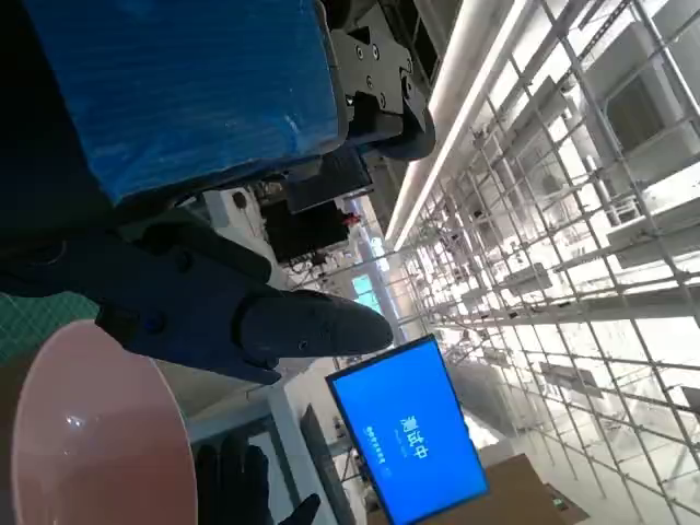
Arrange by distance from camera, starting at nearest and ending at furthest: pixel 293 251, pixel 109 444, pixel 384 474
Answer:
pixel 109 444 → pixel 384 474 → pixel 293 251

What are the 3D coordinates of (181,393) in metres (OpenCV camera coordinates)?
(-0.850, 0.648, 2.166)

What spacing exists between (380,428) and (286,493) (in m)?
0.322

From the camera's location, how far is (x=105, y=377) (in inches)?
12.84

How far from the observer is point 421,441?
50.21 inches

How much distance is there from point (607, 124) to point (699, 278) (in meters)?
1.315

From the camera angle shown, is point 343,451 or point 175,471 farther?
point 343,451

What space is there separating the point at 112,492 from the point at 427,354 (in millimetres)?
1060

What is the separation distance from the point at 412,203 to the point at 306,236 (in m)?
4.570

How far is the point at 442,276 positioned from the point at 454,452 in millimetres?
5551

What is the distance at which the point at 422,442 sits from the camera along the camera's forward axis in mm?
1275

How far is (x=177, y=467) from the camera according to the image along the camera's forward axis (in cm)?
34.2

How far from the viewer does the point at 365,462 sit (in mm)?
1270

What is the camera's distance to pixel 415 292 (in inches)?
261.42

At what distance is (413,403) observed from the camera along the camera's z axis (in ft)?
4.218

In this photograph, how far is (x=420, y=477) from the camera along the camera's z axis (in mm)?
1263

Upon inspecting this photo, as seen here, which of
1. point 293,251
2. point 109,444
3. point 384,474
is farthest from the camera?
point 293,251

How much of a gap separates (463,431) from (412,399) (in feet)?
0.583

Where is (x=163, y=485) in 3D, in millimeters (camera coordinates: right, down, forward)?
(-147, 174, 336)

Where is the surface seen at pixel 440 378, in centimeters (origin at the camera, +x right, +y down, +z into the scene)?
(27.6, 34.2, 129.0)

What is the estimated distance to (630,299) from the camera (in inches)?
147.46

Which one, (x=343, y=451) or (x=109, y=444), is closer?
(x=109, y=444)
